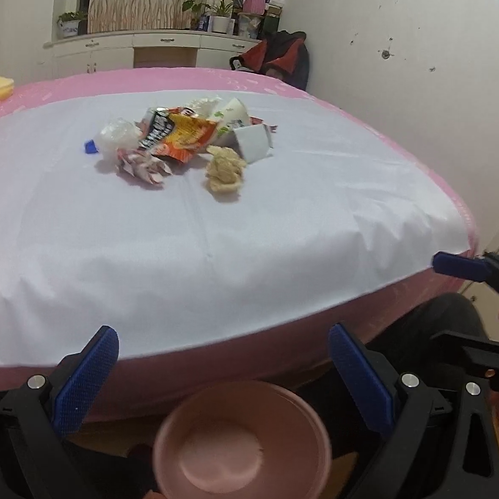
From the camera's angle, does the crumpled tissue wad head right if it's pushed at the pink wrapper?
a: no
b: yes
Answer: a: no
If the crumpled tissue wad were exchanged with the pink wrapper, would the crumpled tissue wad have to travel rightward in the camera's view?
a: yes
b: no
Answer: b: no
